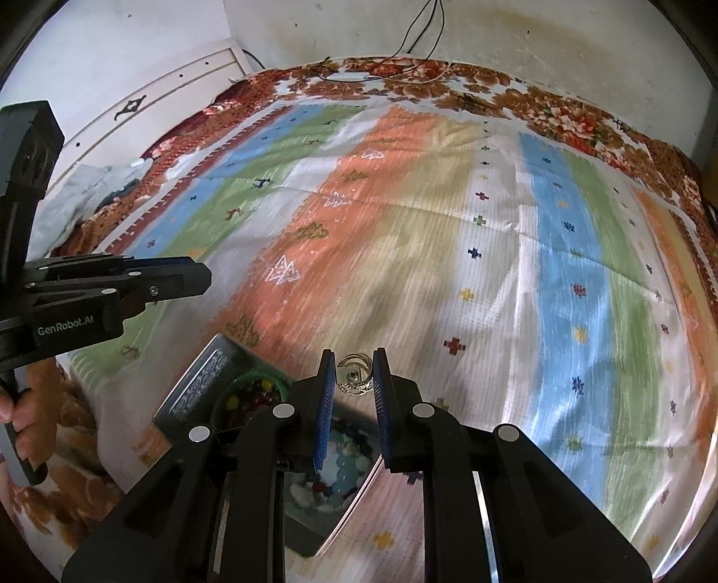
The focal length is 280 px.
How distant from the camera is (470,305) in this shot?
254mm

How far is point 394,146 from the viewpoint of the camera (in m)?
0.447

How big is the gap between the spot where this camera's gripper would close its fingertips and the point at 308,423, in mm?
56

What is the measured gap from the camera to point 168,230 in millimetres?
372

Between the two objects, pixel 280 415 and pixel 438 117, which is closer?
pixel 280 415

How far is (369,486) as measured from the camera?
6.49 inches

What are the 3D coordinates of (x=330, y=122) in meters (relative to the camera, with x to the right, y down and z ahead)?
(-0.062, -0.390, 0.539)

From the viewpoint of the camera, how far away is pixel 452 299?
0.853 ft

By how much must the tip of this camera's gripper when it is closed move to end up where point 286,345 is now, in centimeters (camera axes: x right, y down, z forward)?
(-6.7, 1.1, 11.7)

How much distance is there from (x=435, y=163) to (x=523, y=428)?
1.305 ft

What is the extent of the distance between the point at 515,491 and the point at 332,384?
78 millimetres

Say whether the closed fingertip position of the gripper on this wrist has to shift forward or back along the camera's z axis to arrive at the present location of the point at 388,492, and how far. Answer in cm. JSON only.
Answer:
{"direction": "forward", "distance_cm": 3.2}

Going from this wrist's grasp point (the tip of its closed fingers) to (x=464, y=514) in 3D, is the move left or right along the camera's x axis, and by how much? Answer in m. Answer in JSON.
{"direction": "right", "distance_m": 0.022}

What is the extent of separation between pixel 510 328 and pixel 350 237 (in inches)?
8.02

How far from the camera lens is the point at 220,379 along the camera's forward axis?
196 millimetres

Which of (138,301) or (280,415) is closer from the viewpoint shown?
(280,415)

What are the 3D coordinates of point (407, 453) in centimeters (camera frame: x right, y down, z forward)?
(1.4, 4.4, 6.7)

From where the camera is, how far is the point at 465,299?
25.8cm

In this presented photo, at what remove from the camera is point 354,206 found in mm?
355

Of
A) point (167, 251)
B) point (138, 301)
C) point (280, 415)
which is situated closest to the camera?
point (280, 415)

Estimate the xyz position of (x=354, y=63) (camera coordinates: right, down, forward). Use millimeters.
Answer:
(-13, -864, 767)

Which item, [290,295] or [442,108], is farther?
[442,108]

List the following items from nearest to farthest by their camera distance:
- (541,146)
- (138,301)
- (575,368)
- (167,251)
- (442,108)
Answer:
(138,301) → (575,368) → (167,251) → (541,146) → (442,108)

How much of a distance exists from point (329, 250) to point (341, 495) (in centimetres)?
24.8

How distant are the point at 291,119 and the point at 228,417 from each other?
0.676 meters

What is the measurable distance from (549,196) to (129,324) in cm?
64.0

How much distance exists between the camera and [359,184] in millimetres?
384
